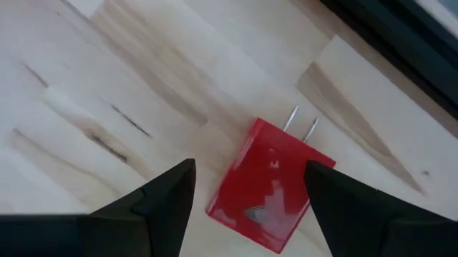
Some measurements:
Is the fingertip distance to the red plug-in charger block seen at (x=260, y=203) shorter than 1.6 cm? No
